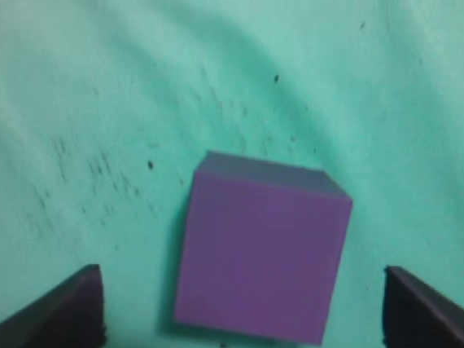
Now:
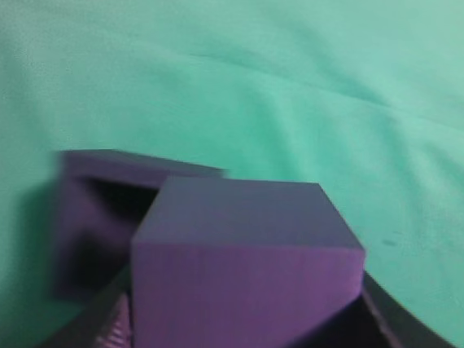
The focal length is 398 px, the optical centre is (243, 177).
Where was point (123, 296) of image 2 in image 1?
on the gripper
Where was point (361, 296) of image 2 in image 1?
on the gripper
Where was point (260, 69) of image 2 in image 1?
out of view
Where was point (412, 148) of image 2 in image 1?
[143, 10]
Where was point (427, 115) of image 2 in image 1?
out of view
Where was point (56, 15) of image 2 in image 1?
out of view
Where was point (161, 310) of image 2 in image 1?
on the gripper
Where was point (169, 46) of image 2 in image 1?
out of view
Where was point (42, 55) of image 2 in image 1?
out of view
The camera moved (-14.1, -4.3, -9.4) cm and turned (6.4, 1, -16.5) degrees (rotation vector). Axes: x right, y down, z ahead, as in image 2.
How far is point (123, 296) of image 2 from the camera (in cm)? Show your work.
Match in image 1: it moves with the camera, so can't triangulate
Depth ≈ 9.3 cm
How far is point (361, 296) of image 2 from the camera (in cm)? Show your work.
Match in image 1: it moves with the camera, so can't triangulate
Depth ≈ 9.4 cm
